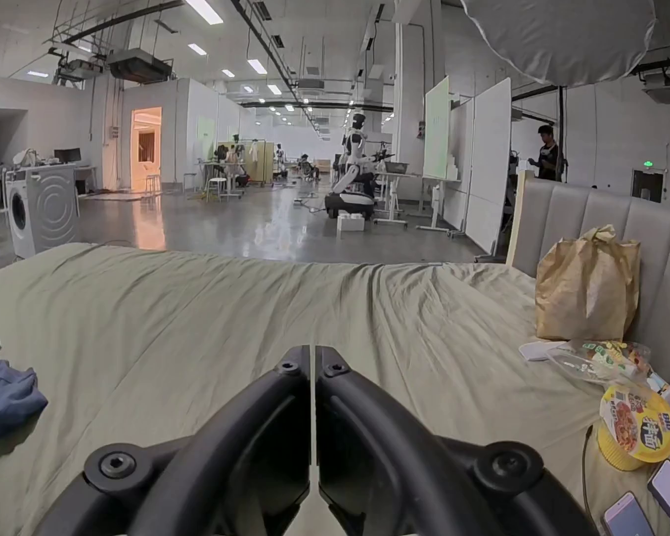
Prompt: Is the surface at <251, 232> farther from the camera than the surface at <422, 360>, or is it the other way around?
Response: surface at <251, 232>

Prompt: The surface at <308, 26> is how far from the surface at <422, 360> (m)? Number only.
Response: 7.74

Prompt: distance from camera to the surface at <187, 67> (m)? Number only.
Response: 5.50

Prompt: Estimate the distance from the camera to the surface at <308, 26>. In m, please. Number only.
Response: 5.19

Prompt: How far is the surface at <139, 64> from the surface at <339, 271> (m)? Number only.
Response: 7.15

